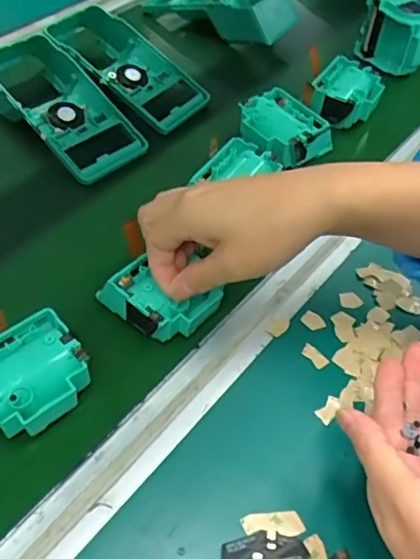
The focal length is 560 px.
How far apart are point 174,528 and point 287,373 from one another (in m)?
0.132

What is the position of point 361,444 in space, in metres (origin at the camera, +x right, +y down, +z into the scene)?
(0.078, 0.084, 0.282)

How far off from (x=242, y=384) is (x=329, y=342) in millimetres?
76

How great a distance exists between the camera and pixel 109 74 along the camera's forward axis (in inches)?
22.92

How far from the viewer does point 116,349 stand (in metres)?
0.415

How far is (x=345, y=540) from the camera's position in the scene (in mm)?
328

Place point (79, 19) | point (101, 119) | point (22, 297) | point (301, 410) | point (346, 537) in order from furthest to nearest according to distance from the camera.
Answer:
1. point (79, 19)
2. point (101, 119)
3. point (22, 297)
4. point (301, 410)
5. point (346, 537)

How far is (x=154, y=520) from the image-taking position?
1.073 feet

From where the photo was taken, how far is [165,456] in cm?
35.3

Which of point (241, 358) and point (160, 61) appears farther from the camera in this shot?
point (160, 61)

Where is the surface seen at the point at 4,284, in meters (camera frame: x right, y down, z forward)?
(-0.169, 0.005, 0.460)

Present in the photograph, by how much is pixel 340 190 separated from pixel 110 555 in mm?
249

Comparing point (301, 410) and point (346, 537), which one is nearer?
point (346, 537)

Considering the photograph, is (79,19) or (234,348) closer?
(234,348)

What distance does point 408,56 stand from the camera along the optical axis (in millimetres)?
619

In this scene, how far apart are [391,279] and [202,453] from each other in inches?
8.38

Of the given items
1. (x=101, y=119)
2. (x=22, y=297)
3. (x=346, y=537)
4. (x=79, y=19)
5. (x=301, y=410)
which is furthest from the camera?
(x=79, y=19)

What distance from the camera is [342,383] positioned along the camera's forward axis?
1.305 ft

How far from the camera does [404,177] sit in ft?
1.111

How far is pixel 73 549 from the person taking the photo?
1.038 ft

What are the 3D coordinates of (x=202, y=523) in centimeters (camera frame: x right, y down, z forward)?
(-0.4, 14.5, 32.8)

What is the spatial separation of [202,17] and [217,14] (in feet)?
0.107

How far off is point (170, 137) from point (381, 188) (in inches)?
10.93
